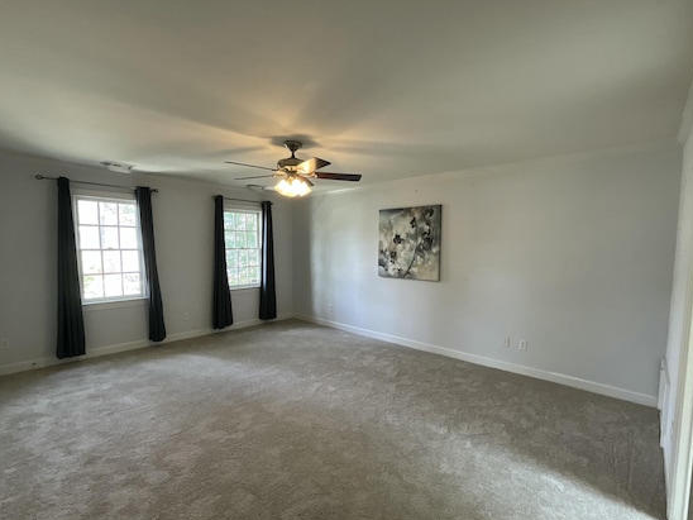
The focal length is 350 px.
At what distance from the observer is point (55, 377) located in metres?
3.89

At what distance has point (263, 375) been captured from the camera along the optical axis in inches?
156

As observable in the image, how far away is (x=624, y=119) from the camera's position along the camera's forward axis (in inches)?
102

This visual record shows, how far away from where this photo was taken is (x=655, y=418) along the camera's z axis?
9.59 feet

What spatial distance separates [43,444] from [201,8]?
3.13 m

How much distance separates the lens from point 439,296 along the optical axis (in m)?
4.67

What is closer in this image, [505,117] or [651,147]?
[505,117]

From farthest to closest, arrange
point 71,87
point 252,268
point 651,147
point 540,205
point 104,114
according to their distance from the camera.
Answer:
point 252,268 → point 540,205 → point 651,147 → point 104,114 → point 71,87

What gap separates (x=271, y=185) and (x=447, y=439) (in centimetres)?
448

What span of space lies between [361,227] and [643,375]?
3.87 metres

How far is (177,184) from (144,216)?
0.73 metres

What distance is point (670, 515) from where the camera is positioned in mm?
1812

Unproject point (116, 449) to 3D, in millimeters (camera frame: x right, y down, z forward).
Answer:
(-1667, 1386, 2531)

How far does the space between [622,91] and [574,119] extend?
47 cm

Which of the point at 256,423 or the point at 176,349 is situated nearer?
the point at 256,423

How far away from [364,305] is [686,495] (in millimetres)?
4192

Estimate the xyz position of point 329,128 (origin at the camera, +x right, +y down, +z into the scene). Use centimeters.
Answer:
(-13, -104, 281)

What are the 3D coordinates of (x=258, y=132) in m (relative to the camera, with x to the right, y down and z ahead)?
(-0.72, -1.05, 2.94)

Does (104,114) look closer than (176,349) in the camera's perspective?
Yes

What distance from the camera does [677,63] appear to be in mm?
1789

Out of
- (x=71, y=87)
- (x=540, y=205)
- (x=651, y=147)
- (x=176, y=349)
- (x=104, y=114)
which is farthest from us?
(x=176, y=349)

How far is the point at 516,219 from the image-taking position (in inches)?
156

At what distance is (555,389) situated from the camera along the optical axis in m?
3.52
